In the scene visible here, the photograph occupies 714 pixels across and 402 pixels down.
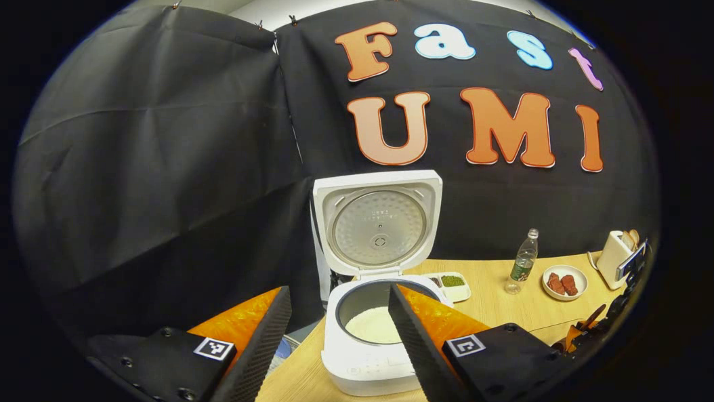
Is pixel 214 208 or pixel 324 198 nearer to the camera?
pixel 324 198

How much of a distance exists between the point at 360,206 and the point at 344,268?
17.0 centimetres

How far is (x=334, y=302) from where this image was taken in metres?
0.398

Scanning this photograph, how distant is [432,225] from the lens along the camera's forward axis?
0.421 meters

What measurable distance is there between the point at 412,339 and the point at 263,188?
799 mm

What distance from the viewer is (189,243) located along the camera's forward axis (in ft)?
1.491

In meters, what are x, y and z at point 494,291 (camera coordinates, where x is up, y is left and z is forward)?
(-0.307, -0.435, 0.514)

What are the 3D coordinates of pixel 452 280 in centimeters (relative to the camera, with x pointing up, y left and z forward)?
(-28.7, -31.6, 60.7)

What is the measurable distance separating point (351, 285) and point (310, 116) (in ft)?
2.802

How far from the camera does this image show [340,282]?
127.3cm

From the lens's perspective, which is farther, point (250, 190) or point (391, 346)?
point (250, 190)

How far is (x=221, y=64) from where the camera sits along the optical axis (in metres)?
0.540

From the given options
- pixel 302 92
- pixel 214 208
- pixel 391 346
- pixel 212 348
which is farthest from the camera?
pixel 302 92

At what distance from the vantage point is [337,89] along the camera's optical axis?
835 mm

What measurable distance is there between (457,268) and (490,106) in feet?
2.153

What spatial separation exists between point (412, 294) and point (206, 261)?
2.094ft

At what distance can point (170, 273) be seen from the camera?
1.256 feet

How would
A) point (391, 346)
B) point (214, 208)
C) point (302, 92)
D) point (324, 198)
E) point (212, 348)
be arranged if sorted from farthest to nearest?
point (302, 92) > point (214, 208) > point (324, 198) > point (391, 346) > point (212, 348)

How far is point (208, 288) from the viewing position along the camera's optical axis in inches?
20.18

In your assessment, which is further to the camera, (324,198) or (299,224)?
(299,224)

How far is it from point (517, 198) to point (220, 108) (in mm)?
1087

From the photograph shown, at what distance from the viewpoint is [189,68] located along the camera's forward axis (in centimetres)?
41.2

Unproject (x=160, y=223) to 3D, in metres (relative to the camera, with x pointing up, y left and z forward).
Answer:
(-0.061, 0.478, 0.363)
